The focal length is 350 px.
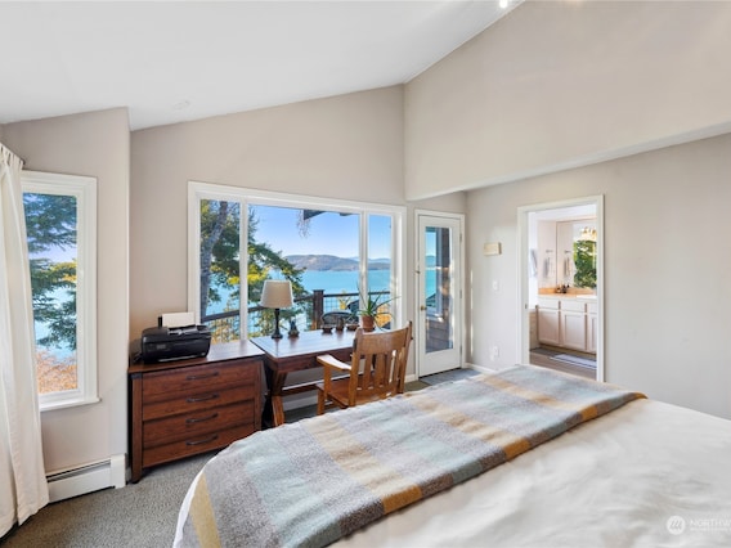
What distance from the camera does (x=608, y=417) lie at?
1.51 m

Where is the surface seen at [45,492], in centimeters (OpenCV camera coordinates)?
(-177, 120, 184)

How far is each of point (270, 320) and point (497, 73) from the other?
303cm

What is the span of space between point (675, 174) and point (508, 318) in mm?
1985

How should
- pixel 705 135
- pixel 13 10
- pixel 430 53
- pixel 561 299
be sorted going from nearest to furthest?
pixel 13 10 → pixel 705 135 → pixel 430 53 → pixel 561 299

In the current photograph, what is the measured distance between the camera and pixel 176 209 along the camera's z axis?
2.70 m

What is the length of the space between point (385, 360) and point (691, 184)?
2.81 meters

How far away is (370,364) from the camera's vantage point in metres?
2.31

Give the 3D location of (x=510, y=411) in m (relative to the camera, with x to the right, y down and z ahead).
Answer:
(0.61, 0.58, 1.50)

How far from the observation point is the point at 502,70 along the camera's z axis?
3.06 meters

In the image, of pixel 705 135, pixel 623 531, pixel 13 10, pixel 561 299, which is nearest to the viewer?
pixel 623 531

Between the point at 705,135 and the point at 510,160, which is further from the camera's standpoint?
the point at 510,160

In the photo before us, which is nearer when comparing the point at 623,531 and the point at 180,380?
the point at 623,531

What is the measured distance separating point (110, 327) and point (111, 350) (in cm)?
15

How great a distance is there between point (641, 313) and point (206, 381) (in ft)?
11.8

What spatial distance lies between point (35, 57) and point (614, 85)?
10.7 ft

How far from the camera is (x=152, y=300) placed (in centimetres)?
261

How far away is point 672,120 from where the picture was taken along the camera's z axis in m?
2.17

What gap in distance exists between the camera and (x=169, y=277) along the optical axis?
2.68 meters

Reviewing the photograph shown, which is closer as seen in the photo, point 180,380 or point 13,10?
point 13,10

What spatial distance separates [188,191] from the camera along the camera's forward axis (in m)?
2.75

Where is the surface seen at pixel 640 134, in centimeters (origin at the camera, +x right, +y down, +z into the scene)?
(174, -89, 230)

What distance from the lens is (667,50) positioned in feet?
7.22
